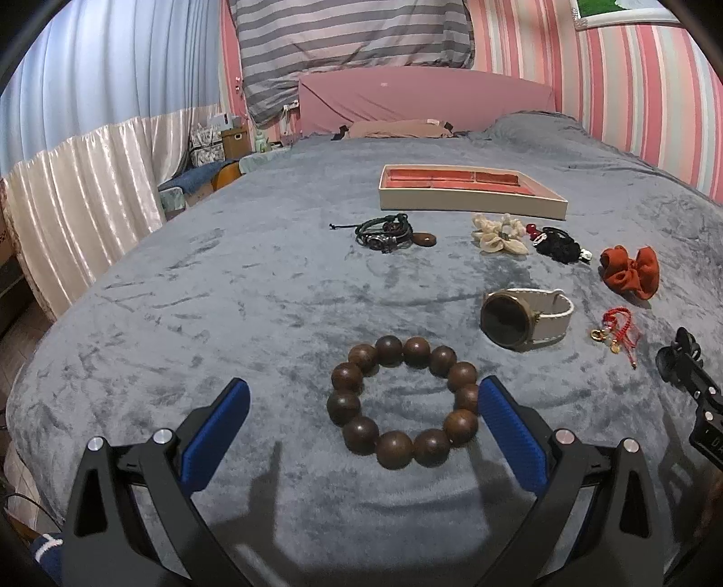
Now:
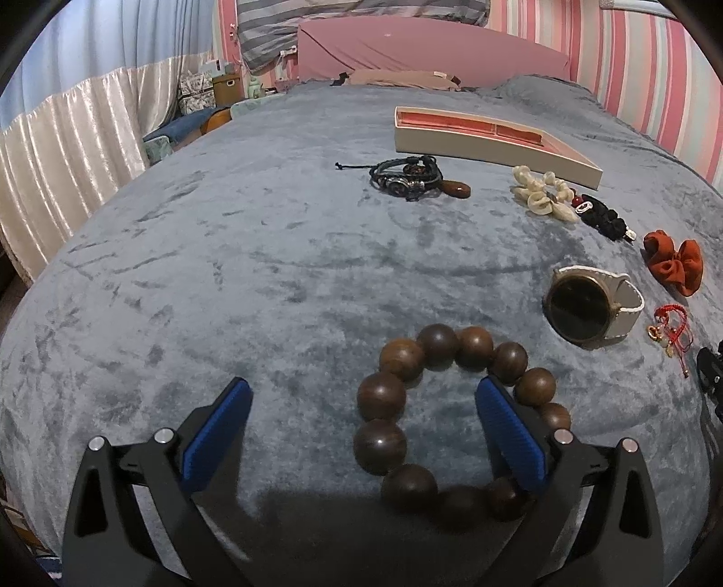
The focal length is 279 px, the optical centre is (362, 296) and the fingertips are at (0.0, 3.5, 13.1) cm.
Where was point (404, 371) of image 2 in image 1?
[362, 362]
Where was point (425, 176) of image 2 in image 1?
[398, 232]
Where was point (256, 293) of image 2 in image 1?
[270, 322]
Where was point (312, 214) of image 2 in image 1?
[310, 267]
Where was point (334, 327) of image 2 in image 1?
[321, 341]
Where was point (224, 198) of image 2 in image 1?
[242, 253]
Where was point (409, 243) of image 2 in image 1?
[378, 286]
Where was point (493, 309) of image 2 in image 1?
[436, 326]
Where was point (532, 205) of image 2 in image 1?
[484, 245]
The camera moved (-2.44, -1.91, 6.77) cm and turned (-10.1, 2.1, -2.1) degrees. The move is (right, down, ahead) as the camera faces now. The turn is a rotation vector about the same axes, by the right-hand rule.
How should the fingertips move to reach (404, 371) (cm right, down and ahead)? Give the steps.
In image 1: (362, 362)
Lens distortion: small
Corrected for the turn = (362, 362) rotated by (10.1, -2.1, 2.1) degrees = (350, 311)
Parallax in y = 311 − 371 = -60 px
Pixels from centre = 311 − 296 = 15 px
Depth = (focal length × move down − pixels from centre × move ahead) ÷ parallax = (279 × (-1.91) − 15 × 6.77) ÷ (-60) = (-532.89 − 101.55) ÷ (-60) = -634.44 ÷ (-60) = 10.6 cm
Right of the camera = (x − centre x) × depth ÷ focal length = (404 − 362) × 10.6 ÷ 279 = 1.6 cm
Down from the camera = (y − centre y) × depth ÷ focal length = (371 − 296) × 10.6 ÷ 279 = 2.8 cm
From the fingertips = (right, down, depth) − fingertips = (1.6, 2.8, 10.6) − (0.0, 3.5, 13.1) = (1.6, -0.7, -2.5) cm
Between the fingers? maybe
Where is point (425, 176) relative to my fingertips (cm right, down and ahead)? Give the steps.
In image 1: (398, 232)
Lens distortion: too large to triangulate
Depth ≈ 22.9 cm
Right of the camera ≈ 5.6 cm
Down from the camera ≈ -10.7 cm
From the fingertips = (right, down, depth) − fingertips = (5.6, -10.7, 22.9) − (0.0, 3.5, 13.1) = (5.6, -14.2, 9.8) cm
Between the fingers? no
